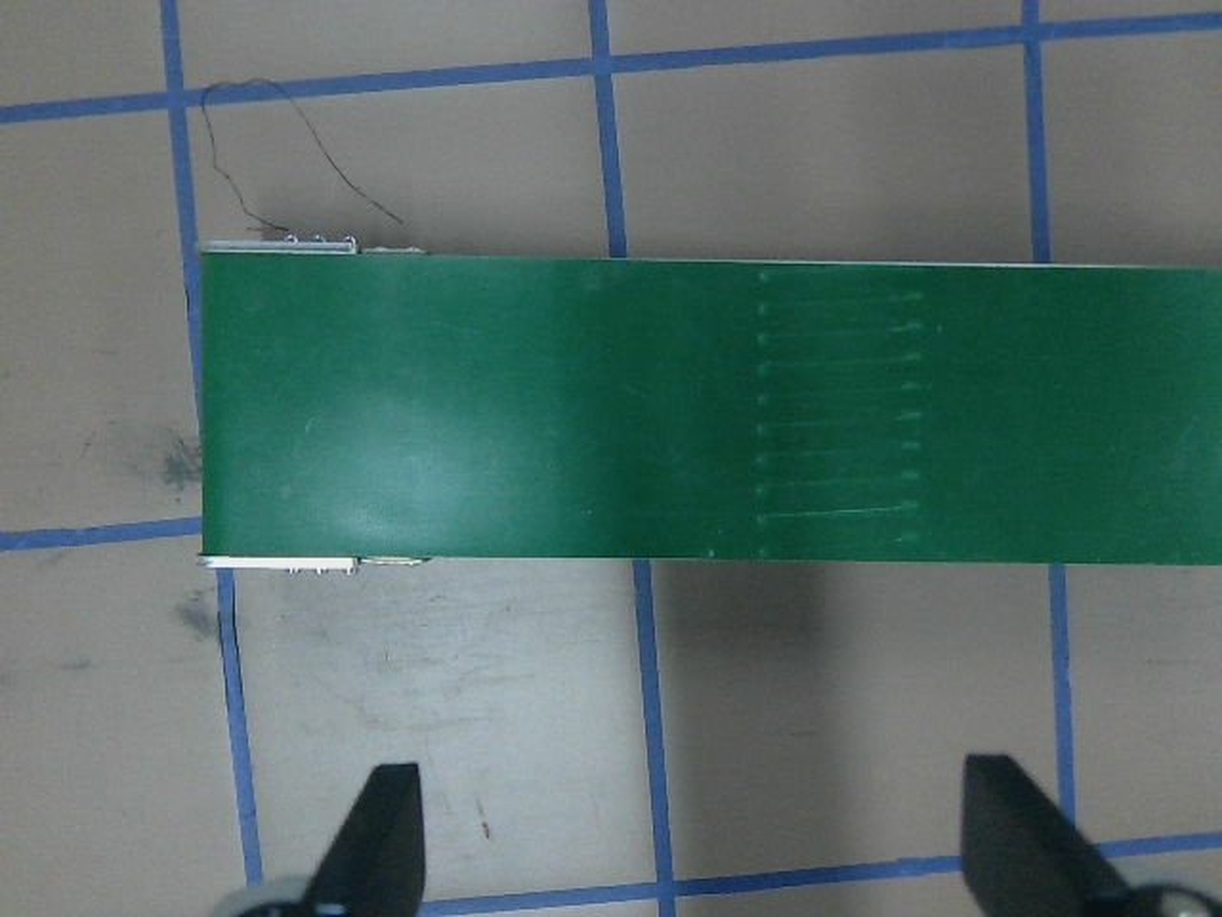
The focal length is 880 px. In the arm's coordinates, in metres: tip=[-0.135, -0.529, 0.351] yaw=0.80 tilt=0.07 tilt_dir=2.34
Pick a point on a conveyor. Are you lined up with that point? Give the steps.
Conveyor: at (573, 413)
Spot straight below the gripper: (640, 553)
Error right in the image ≈ -0.033 m
Error up in the image ≈ 0.071 m
Image right, in the arm's axes = (cos(yaw), sin(yaw)) = (cos(0.80), sin(0.80)) = (0.697, 0.717)
Image up, in the arm's axes = (-sin(yaw), cos(yaw)) = (-0.717, 0.697)
Move = error right × image right + error up × image up = -0.033 × (0.697, 0.717) + 0.071 × (-0.717, 0.697) = (-0.074, 0.026) m
Target = tip + move = (-0.135, -0.529) + (-0.074, 0.026) = (-0.209, -0.503) m
Length of the move = √((-0.074)² + 0.026²) = 0.078 m
Lined up (within 0.02 m)? 0.078 ≥ 0.02, so no
